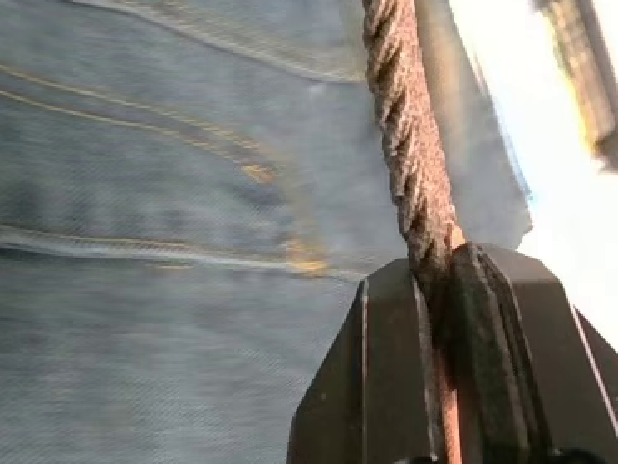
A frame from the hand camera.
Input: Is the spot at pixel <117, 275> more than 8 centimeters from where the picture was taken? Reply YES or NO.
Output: YES
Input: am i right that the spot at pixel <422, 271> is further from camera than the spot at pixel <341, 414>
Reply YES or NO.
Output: YES
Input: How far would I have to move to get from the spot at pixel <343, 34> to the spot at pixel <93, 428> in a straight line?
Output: 23.0 centimeters
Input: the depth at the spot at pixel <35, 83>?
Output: 18.4 centimeters
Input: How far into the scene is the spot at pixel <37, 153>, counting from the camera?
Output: 17.6 centimeters
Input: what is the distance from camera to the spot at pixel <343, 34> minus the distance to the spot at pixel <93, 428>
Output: 16.8 centimeters
